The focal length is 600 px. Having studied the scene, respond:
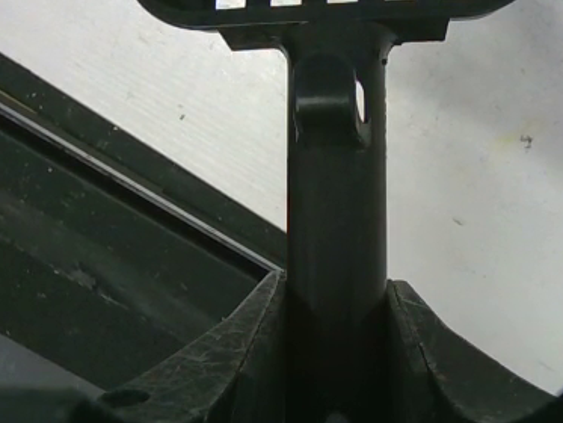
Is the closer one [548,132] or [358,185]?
[358,185]

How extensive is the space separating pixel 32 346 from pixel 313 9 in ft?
1.056

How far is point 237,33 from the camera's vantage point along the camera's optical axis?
0.483 ft

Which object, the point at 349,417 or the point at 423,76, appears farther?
the point at 423,76

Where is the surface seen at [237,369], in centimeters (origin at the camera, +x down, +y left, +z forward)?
(2.3, 0.6, 8.6)

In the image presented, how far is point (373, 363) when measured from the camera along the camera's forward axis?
0.404 ft

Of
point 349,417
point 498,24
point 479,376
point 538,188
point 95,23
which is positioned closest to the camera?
point 479,376

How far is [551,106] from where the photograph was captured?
242 mm

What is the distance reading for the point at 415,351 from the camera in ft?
0.304

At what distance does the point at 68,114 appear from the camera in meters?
0.308

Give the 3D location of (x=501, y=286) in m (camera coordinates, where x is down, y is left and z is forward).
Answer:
(0.037, -0.110, 0.286)

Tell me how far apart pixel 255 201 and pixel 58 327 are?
157 mm

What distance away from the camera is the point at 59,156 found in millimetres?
324

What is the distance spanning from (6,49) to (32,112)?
0.033 metres

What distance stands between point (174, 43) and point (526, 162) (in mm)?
167

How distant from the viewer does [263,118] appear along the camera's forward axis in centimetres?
28.0

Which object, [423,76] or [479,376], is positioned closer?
[479,376]

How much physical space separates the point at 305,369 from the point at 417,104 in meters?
0.164

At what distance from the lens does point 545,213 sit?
263mm

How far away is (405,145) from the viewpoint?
0.876 feet

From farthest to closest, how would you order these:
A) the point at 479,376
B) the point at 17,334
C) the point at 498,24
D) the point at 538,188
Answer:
the point at 17,334 → the point at 538,188 → the point at 498,24 → the point at 479,376

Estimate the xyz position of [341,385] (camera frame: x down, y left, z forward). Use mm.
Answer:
(36, -13, 122)

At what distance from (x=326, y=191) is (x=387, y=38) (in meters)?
0.041
